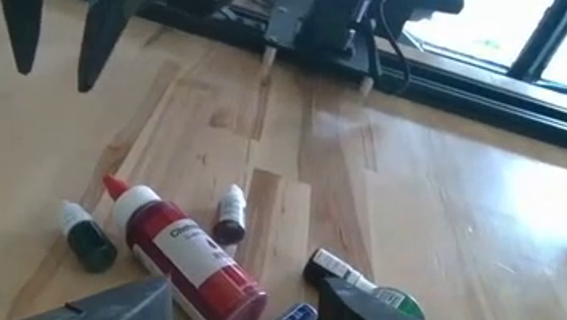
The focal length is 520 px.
(1) I want to know how far pixel (408, 127) is from the camera.
A) 964 millimetres
B) 536 millimetres
Solution: B
(2) How far into the scene is pixel (402, 317), counting from the camera?
A) 85 millimetres
B) 52 millimetres
Solution: A
(3) Which is nearest the camera out of pixel (169, 147) and pixel (548, 32)?
A) pixel (169, 147)
B) pixel (548, 32)
Solution: A
(4) what depth is pixel (302, 139) at
A) 252 millimetres
B) 141 millimetres
C) 79 millimetres
D) 450 millimetres
Solution: D
(5) What's the distance to pixel (375, 123) from the camera position?
A) 810 millimetres
B) 519 millimetres
C) 333 millimetres
D) 1263 millimetres
Solution: B
(6) For this image, determine the depth of pixel (243, 63).
A) 537 millimetres
B) 861 millimetres
Solution: A
(7) In three-dimensional space, how far apart are pixel (243, 63) and pixel (408, 127)?
A) 124 millimetres
B) 174 millimetres
Solution: B
